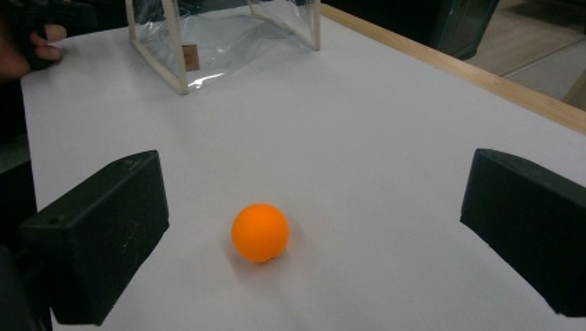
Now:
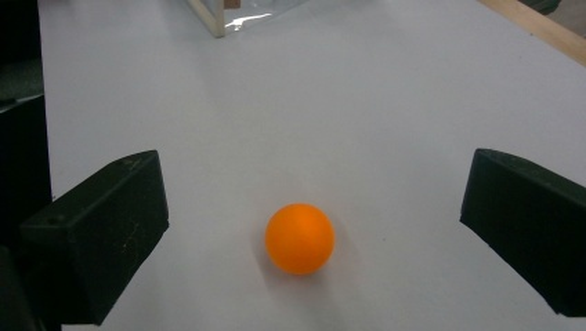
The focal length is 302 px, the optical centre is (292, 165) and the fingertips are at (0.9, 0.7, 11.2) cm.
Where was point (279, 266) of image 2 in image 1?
[244, 256]
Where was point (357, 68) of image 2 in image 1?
[301, 106]
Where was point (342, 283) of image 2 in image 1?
[302, 268]
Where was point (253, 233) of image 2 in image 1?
[222, 238]
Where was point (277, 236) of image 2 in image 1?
[240, 230]
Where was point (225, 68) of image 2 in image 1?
[191, 117]
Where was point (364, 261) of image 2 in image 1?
[319, 249]
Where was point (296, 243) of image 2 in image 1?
[256, 232]
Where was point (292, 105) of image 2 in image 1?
[249, 138]
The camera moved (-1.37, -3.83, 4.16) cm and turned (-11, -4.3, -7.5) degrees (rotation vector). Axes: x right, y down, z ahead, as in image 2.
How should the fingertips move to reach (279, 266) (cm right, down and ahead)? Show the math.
Match in image 1: (244, 256)
Lens distortion: small
With the camera's turn undone = (244, 256) rotated by (11, 4.3, 7.5) degrees = (261, 190)
Shift in y = 190 - 266 = -76 px
Pixels from centre = 190 - 165 = 25 px
Depth = (focal length · move down - pixels from centre · move ahead) / shift = (302 · (-3.83) - 25 · 4.16) / (-76) = (-1156.66 - 104) / (-76) = -1260.66 / (-76) = 16.6 cm
Right of the camera = (x - centre x) · depth / focal length = (279 - 292) · 16.6 / 302 = -0.7 cm
Down from the camera = (y - centre y) · depth / focal length = (266 - 165) · 16.6 / 302 = 5.6 cm
From the fingertips = (right, down, depth) - fingertips = (-0.7, 5.6, 16.6) - (0.9, 0.7, 11.2) = (-1.6, 4.9, 5.4) cm
Would closing now pinch that exact spot? no
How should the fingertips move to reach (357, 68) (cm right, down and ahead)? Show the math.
Match in image 1: (301, 106)
Lens distortion: small
With the camera's turn undone = (301, 106) rotated by (11, 4.3, 7.5) degrees = (337, 46)
Shift in y = 46 - 68 = -22 px
Pixels from centre = 46 - 165 = -119 px
Depth = (focal length · move down - pixels from centre · move ahead) / shift = (302 · (-3.83) - (-119) · 4.16) / (-22) = (-1156.66 - (-495.04)) / (-22) = -661.62 / (-22) = 30.1 cm
Right of the camera = (x - centre x) · depth / focal length = (357 - 292) · 30.1 / 302 = 6.5 cm
Down from the camera = (y - centre y) · depth / focal length = (68 - 165) · 30.1 / 302 = -9.7 cm
From the fingertips = (right, down, depth) - fingertips = (6.5, -9.7, 30.1) - (0.9, 0.7, 11.2) = (5.6, -10.4, 18.9) cm
Would closing now pinch that exact spot? no
